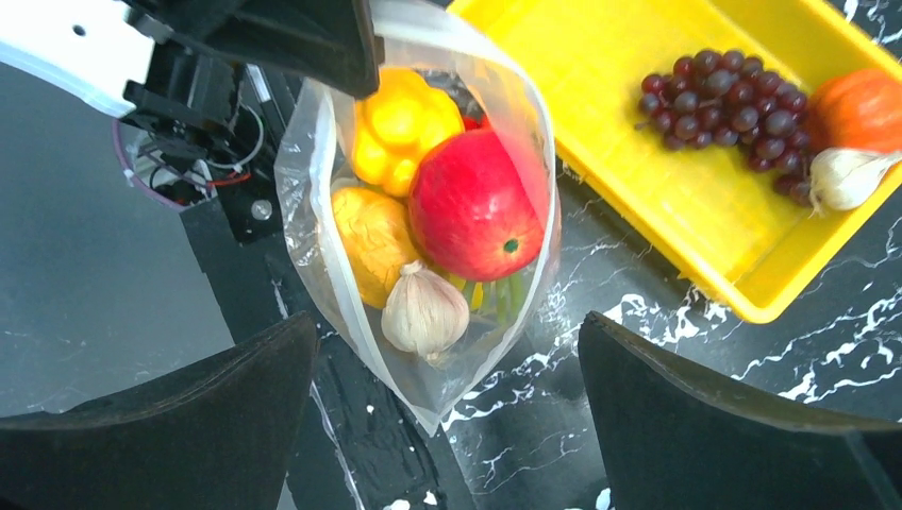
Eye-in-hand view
**Wider than 4 in? I mean the garlic bulb at (427, 308). True or false?**
false

**What's the camera's distance to the yellow pepper at (408, 116) in inches?**
About 10 in.

**How far off is the tray from whoever took this picture in inches?**
That's 17 in.

**How far back from the lens is the garlic bulb at (427, 308) in inches?**
About 9 in.

